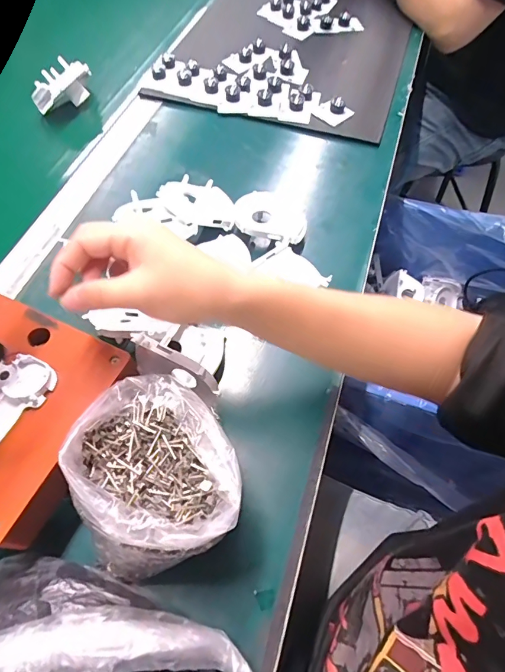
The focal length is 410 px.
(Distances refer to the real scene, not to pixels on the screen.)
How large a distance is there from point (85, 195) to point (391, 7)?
0.681 metres

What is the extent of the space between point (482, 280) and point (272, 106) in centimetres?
50.4

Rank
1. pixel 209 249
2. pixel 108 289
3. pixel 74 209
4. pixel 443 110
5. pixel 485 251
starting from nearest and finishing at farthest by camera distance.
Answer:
pixel 108 289 → pixel 209 249 → pixel 74 209 → pixel 485 251 → pixel 443 110

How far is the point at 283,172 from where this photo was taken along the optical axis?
54.1 centimetres

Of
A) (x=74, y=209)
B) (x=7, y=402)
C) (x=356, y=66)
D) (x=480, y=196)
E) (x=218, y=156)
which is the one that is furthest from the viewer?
(x=480, y=196)

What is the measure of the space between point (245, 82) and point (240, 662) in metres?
0.662

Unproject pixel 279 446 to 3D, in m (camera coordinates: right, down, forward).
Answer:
(0.029, 0.119, 0.441)

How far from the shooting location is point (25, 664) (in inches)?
9.15

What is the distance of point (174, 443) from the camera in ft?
0.914

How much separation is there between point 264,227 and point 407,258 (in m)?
0.454

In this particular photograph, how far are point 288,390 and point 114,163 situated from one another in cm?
36.4

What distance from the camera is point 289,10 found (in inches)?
27.14

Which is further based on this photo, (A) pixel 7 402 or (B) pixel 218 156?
(B) pixel 218 156

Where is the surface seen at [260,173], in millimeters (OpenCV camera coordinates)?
(11, -217, 545)

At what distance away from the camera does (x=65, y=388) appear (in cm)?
30.8

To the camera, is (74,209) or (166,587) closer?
(166,587)

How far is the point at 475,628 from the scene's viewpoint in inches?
7.90

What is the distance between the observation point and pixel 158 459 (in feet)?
0.898

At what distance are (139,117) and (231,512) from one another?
1.825 feet

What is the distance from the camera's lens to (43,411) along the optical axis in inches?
11.73

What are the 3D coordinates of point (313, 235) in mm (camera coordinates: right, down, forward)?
(70, -117, 475)

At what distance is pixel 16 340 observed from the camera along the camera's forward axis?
324mm

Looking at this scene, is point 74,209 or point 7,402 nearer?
point 7,402
